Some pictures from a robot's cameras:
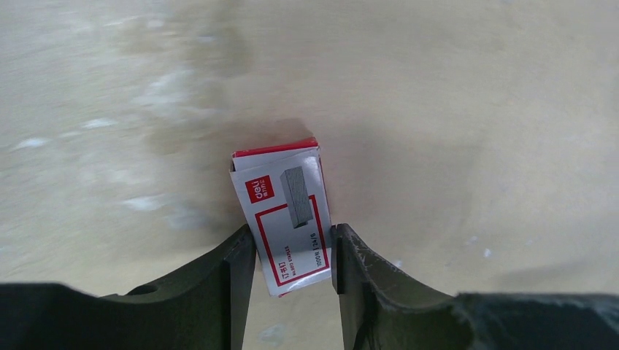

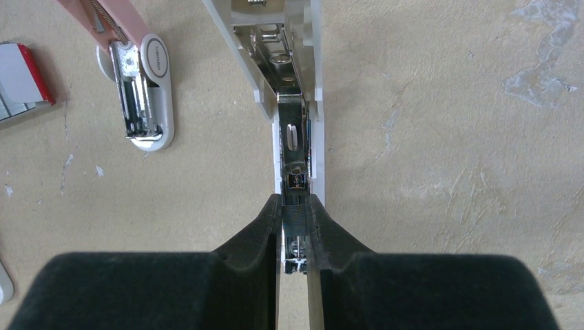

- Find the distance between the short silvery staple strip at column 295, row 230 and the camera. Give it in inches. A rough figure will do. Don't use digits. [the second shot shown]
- six inches
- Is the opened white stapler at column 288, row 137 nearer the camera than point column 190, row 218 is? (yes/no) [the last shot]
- yes
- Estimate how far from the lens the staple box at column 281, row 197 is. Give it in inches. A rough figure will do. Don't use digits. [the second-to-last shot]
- five inches
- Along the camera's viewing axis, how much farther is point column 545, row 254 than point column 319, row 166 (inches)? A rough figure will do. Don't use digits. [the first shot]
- four inches
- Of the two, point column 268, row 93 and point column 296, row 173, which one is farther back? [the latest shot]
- point column 296, row 173
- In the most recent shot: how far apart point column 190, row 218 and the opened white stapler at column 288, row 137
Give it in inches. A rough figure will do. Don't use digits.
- four inches
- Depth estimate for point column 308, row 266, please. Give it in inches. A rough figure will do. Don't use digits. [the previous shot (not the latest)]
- six inches
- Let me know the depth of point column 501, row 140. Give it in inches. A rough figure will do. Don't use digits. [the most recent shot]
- seven inches
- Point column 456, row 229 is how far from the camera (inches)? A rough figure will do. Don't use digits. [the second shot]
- seven inches
